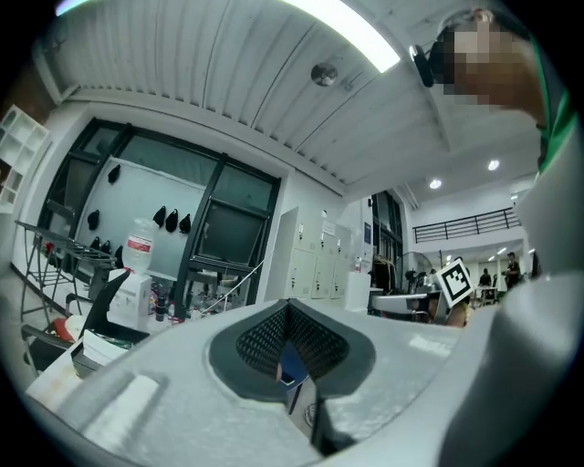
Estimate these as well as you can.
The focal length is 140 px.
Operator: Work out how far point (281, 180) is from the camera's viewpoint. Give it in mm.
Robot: roughly 2211 mm
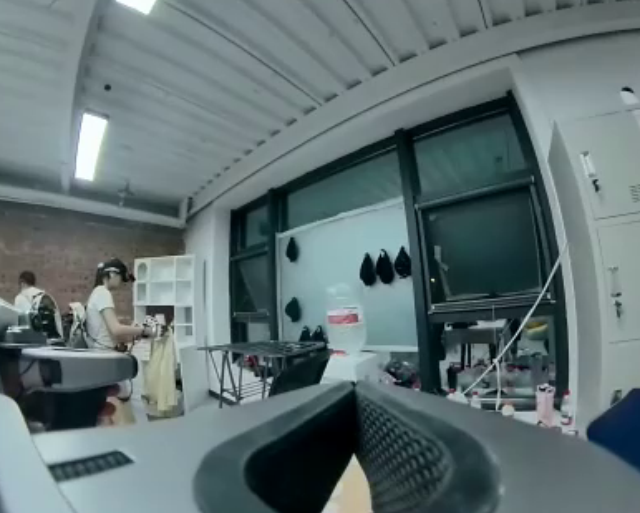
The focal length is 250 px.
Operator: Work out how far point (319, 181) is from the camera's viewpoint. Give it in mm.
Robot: roughly 2748 mm
